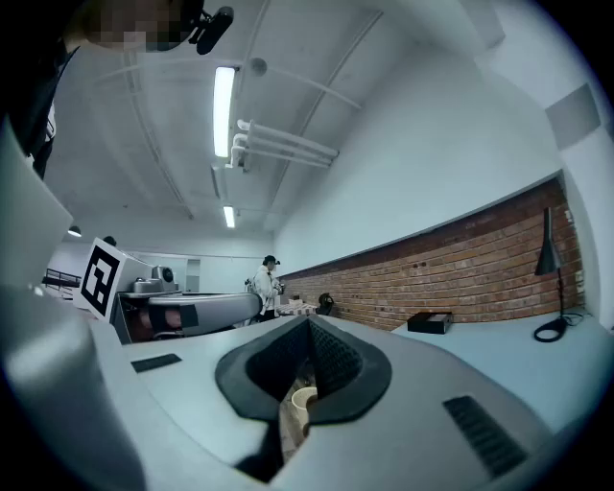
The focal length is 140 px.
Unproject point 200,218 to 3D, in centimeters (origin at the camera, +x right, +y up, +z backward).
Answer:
(-355.5, 86.8, -403.0)

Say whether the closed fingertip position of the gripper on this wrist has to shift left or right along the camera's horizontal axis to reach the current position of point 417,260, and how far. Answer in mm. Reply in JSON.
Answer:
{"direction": "right", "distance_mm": 840}

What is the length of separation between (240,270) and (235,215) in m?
1.89

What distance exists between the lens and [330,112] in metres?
1.48

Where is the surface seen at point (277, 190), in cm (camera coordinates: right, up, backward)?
(-68.9, 115.3, -291.9)

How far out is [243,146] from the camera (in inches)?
59.49

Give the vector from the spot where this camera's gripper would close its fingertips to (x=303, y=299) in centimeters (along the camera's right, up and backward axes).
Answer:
(-13.1, -108.0, -277.1)

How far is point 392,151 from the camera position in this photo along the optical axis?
1.02 meters

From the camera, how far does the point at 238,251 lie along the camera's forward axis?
14.741ft

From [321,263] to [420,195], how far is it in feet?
4.84

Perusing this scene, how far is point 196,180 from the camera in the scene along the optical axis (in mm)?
2529

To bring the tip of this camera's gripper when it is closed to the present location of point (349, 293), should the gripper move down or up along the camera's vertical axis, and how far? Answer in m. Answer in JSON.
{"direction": "down", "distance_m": 0.540}

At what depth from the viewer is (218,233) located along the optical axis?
14.230 feet

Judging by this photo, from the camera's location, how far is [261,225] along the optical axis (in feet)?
15.35

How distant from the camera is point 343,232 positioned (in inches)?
63.93

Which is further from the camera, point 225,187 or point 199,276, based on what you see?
point 199,276

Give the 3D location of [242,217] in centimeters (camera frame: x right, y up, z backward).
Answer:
(-199.9, 81.2, -399.3)

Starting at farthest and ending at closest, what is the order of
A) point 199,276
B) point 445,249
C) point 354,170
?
point 199,276 → point 354,170 → point 445,249

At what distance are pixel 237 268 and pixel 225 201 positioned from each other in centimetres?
231.1

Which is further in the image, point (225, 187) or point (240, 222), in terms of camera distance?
point (240, 222)

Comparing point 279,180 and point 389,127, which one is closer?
point 389,127

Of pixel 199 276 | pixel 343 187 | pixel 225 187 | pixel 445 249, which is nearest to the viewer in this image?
pixel 445 249

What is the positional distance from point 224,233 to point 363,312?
4.68 meters

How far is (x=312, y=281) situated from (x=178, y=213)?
477.8 cm

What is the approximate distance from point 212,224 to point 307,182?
12.082 ft

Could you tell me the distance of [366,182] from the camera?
1314 millimetres

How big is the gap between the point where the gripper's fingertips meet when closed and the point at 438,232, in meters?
1.18
